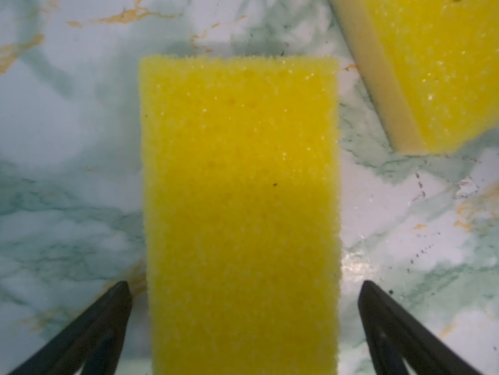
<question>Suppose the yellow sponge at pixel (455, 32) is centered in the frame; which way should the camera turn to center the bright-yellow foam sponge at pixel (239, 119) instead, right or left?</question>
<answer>Left</answer>
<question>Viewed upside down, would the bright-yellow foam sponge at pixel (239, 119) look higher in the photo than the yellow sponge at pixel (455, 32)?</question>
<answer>Yes</answer>
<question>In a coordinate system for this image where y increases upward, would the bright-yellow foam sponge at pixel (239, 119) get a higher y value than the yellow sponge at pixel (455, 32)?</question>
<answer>No</answer>
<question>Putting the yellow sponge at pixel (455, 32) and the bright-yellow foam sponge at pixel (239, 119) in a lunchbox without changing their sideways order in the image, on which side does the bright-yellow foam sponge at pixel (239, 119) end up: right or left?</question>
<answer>Left</answer>
